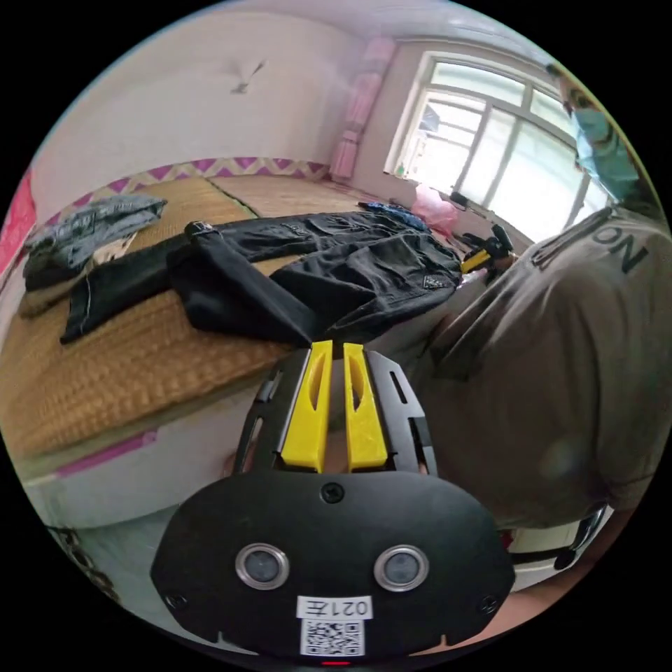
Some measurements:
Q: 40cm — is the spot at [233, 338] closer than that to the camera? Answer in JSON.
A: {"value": true}
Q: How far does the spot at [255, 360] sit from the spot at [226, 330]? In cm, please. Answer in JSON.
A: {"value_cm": 8.2}
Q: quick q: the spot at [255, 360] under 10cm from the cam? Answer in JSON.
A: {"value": false}
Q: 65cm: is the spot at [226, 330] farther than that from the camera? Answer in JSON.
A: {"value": false}
